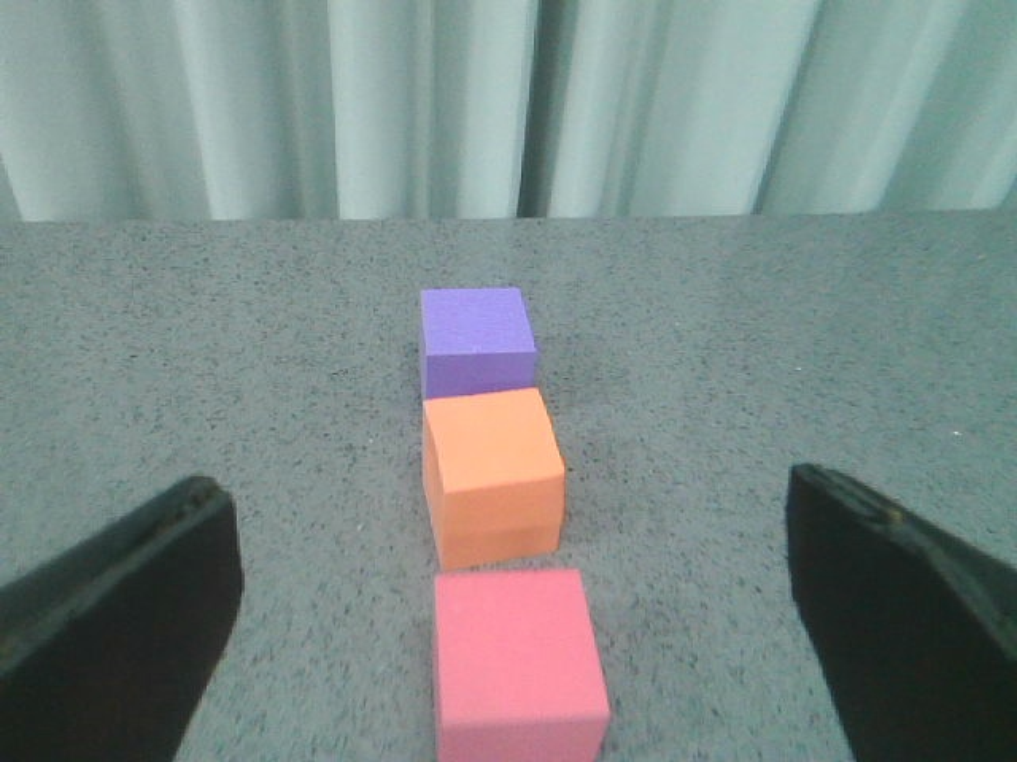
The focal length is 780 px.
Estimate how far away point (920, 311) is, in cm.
58.7
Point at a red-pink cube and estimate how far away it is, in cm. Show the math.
Pixel: (520, 694)
Edge pixels: (434, 665), (599, 665)
Size in the image = 599 - 434 = 165 px
Actual size ≈ 6.0 cm
Distance = focal length · actual size / size in the image = 780 · 6.0 / 165 = 28.4 cm
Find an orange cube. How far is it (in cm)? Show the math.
Pixel: (493, 459)
Edge pixels: (484, 394), (503, 558)
Size in the image = √((503 - 484)² + (558 - 394)²) = 165 px
Actual size ≈ 8.1 cm
Distance = focal length · actual size / size in the image = 780 · 8.1 / 165 = 38.3 cm
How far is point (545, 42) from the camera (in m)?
0.585
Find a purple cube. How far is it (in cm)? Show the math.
Pixel: (479, 348)
Edge pixels: (422, 343), (533, 341)
Size in the image = √((533 - 422)² + (343 - 341)²) = 111 px
Actual size ≈ 6.1 cm
Distance = focal length · actual size / size in the image = 780 · 6.1 / 111 = 42.9 cm
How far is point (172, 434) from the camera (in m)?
0.437
